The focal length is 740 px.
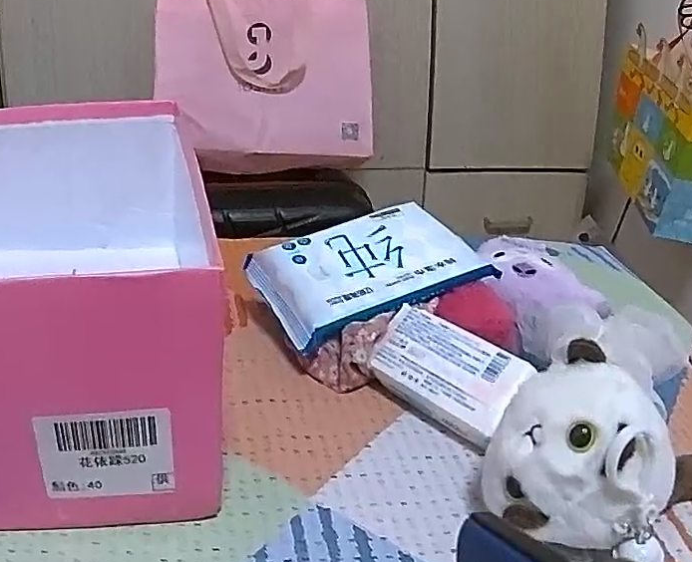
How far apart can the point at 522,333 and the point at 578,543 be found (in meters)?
0.155

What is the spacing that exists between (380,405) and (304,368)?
0.050 metres

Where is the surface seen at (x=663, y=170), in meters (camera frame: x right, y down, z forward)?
(0.447, -0.158, 0.968)

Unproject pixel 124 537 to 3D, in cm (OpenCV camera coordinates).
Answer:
(-8.5, 10.0, 26.9)

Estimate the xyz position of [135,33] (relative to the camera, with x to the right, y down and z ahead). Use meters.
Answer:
(-0.312, -0.389, 1.076)

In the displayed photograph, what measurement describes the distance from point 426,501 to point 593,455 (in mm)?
82

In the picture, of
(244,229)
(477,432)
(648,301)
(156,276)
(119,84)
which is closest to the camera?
(156,276)

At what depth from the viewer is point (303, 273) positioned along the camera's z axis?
1.324 feet

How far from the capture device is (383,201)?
51.34 inches

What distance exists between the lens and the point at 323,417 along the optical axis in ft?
1.174

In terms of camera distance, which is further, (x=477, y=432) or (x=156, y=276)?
(x=477, y=432)

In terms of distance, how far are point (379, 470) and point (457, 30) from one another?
1033 millimetres

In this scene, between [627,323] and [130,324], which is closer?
[130,324]

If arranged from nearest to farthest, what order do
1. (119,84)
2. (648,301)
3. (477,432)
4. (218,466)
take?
(218,466) → (477,432) → (648,301) → (119,84)

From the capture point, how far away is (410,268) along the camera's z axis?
412 mm

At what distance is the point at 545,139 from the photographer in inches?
52.40

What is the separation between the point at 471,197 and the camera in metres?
1.342

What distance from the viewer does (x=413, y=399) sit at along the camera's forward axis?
14.12 inches

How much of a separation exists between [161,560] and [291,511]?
5.9cm

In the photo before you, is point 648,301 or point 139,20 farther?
point 139,20

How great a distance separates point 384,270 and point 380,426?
9.4cm

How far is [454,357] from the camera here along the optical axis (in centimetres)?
35.6

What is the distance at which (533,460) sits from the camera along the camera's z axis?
0.855 ft
